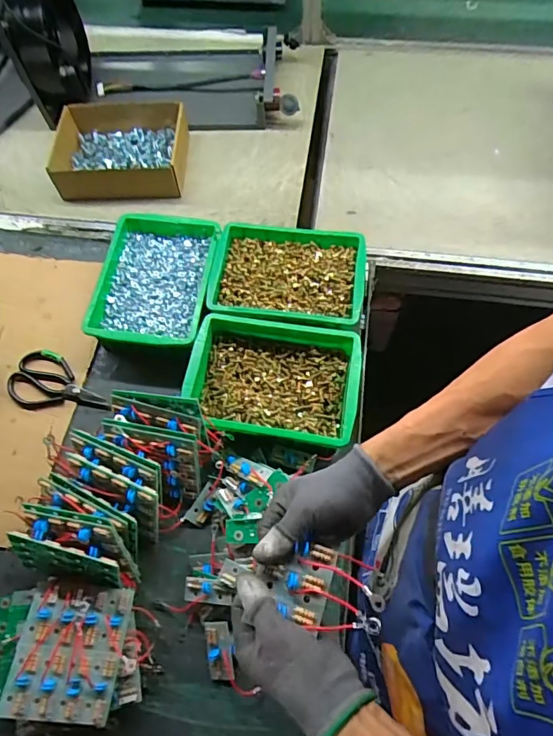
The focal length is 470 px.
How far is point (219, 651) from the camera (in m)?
0.572
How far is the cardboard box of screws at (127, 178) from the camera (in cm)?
94.8
